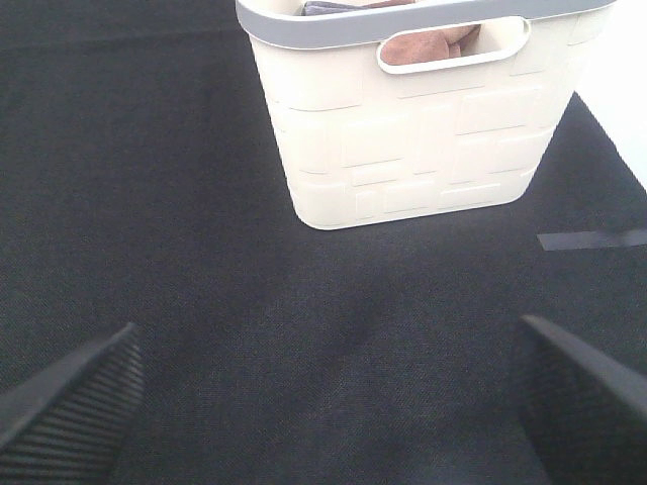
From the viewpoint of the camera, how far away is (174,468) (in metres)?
0.312

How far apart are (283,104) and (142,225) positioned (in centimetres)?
18.8

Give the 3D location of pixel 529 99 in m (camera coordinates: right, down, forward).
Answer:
(0.137, -0.084, 0.340)

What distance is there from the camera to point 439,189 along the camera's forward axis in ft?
1.326

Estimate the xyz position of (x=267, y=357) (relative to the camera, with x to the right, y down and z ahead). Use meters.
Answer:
(-0.040, 0.093, 0.356)

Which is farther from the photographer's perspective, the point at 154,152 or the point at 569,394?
the point at 154,152

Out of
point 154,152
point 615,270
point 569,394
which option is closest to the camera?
point 569,394

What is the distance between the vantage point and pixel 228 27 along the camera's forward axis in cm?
61.9

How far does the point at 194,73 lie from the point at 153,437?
0.388 meters

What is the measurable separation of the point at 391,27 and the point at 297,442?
0.253 m

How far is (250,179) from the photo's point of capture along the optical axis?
0.463 metres

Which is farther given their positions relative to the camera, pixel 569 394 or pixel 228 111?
pixel 228 111

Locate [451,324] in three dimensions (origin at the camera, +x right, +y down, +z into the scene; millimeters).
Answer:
(93, 72, 368)

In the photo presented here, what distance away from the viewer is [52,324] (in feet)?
1.232

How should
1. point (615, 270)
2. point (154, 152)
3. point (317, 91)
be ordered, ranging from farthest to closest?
1. point (154, 152)
2. point (615, 270)
3. point (317, 91)

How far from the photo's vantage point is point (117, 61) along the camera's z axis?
58.0 centimetres

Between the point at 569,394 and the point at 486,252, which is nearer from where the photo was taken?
the point at 569,394

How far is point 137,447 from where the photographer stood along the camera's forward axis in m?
0.320

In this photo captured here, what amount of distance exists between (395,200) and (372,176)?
40 mm

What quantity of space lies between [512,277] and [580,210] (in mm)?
98

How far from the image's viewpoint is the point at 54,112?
0.524 meters

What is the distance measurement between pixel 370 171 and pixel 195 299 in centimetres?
16.4

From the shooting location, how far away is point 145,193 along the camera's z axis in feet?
1.491
